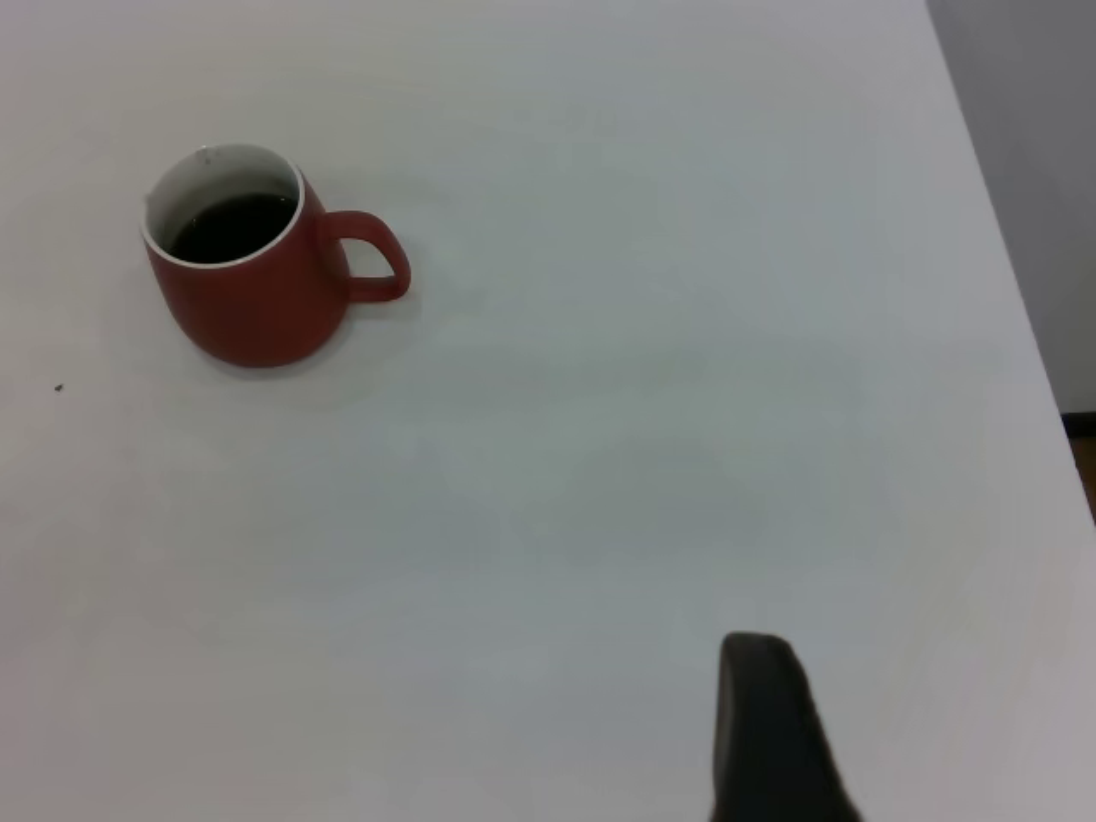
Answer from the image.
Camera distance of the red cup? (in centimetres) 49.8
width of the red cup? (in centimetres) 9.1
